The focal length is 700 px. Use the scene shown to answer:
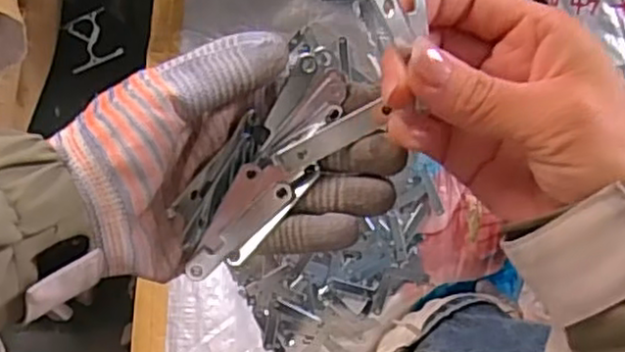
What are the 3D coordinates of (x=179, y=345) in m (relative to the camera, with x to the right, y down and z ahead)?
(-0.120, 0.153, 0.613)

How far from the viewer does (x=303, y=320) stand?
682 mm

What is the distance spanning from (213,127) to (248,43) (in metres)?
0.036

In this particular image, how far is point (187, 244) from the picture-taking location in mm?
276

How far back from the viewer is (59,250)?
9.27 inches

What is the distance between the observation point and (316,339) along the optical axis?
0.683 metres

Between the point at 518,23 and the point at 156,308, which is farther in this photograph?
the point at 156,308

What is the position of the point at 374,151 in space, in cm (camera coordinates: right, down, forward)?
(2.4, -0.9, 27.3)

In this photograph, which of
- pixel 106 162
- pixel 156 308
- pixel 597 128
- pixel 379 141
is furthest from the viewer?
pixel 156 308

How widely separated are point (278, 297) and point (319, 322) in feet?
0.158

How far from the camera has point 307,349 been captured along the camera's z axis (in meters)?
0.681

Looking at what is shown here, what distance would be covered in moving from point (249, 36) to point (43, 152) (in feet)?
0.288

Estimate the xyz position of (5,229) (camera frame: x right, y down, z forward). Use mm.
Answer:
(-99, 17, 215)

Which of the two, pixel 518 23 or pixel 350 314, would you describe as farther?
pixel 350 314

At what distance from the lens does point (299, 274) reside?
68.2 cm

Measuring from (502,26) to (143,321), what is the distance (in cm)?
44.9

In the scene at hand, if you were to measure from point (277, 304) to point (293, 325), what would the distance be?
0.085 ft

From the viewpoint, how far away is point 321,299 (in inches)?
27.06

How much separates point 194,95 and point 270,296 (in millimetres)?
446

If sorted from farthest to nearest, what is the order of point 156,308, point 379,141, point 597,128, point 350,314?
point 350,314 > point 156,308 > point 379,141 > point 597,128

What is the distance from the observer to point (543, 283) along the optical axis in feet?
0.791

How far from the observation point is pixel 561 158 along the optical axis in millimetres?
221

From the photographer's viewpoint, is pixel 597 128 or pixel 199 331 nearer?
pixel 597 128
